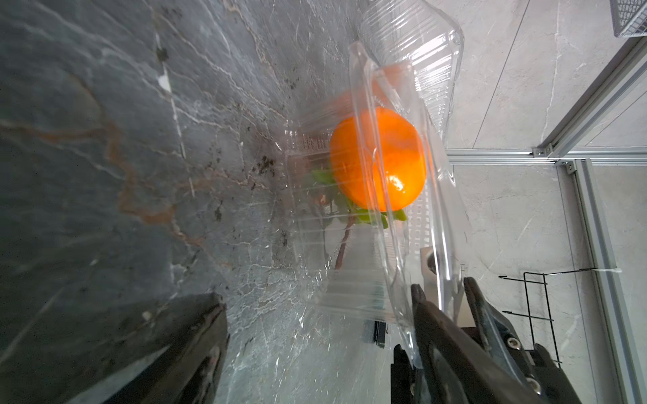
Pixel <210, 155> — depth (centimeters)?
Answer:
Its depth is about 8.7 cm.
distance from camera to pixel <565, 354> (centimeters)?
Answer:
Roughly 49.2 cm from the viewpoint.
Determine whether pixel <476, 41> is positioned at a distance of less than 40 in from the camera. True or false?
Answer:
True.
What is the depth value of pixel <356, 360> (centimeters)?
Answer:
About 33.9 cm from the camera.
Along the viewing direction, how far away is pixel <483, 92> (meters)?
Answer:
That's 0.504 m.
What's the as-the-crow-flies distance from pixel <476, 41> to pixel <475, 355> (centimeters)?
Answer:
About 51.9 cm apart.
